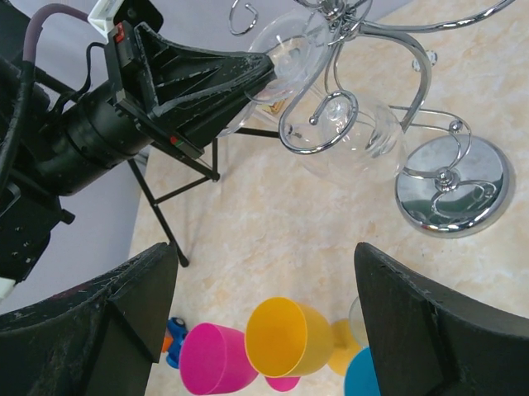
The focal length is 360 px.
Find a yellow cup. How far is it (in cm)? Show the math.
Position in the image: (288, 330)
Edge pixels: (244, 339), (331, 333)
Size in the image = sqrt((331 - 244)^2 + (339 - 333)^2) = 87 px
Physical size ≈ 9.7 cm
Distance from the camera = focal length * physical size / size in the image = 360 * 9.7 / 87 = 40.1 cm
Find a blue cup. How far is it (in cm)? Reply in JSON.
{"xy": [360, 377], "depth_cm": 31.7}
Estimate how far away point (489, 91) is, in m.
0.504
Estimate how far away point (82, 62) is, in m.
0.820
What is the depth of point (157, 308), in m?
0.123
